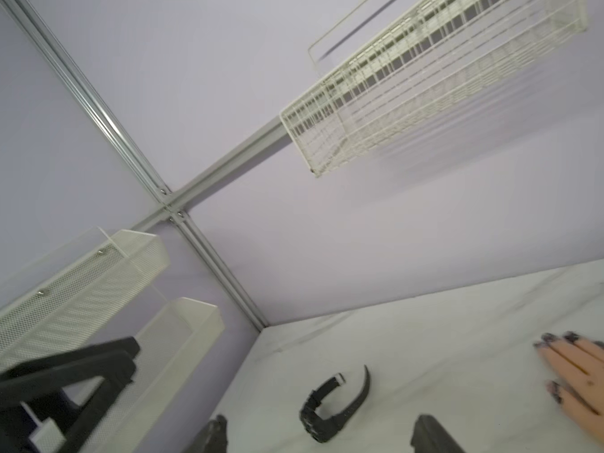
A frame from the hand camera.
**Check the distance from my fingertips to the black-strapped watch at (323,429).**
roughly 15.1 in

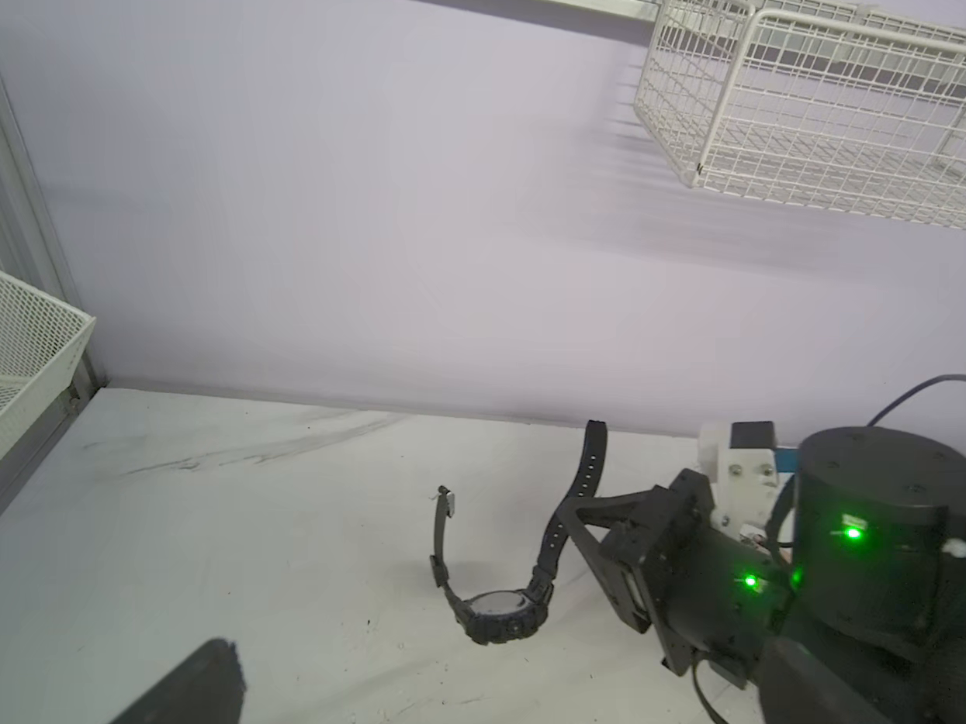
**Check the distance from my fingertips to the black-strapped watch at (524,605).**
roughly 10.2 in

